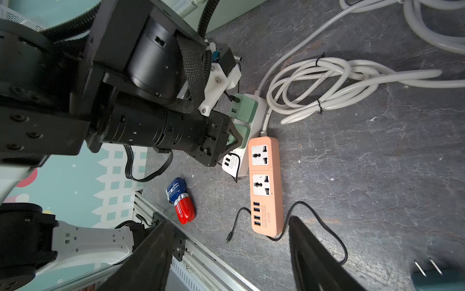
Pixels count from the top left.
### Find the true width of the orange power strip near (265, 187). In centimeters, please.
I'd say 5.6 centimeters.

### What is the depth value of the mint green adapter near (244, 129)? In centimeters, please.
30.7 centimeters or so.

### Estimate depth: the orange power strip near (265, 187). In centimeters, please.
Depth: 28.5 centimeters.

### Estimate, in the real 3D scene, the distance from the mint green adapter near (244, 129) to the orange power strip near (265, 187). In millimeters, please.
It comes to 103 millimeters.

